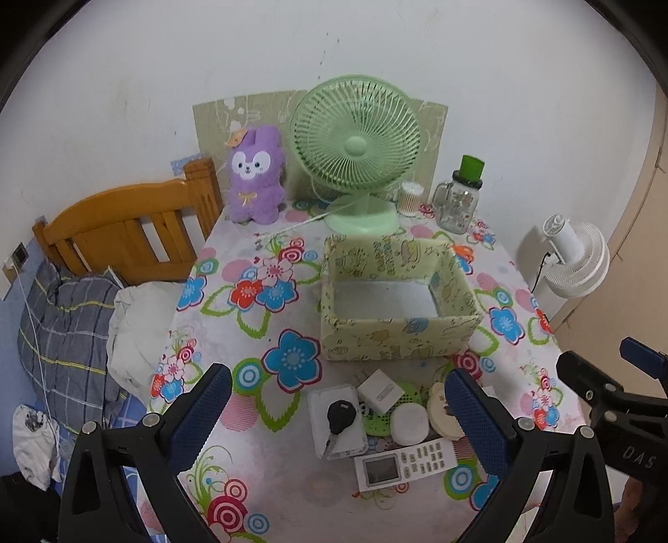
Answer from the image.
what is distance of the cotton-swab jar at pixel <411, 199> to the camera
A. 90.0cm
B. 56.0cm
B. 56.0cm
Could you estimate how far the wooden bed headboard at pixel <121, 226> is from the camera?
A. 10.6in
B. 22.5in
B. 22.5in
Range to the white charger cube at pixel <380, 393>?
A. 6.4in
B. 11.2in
B. 11.2in
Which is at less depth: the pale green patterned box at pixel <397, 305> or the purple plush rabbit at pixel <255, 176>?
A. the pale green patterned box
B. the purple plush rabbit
A. the pale green patterned box
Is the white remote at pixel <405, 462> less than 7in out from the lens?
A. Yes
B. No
B. No
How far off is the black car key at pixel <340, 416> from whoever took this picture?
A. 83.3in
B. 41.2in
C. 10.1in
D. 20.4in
C. 10.1in
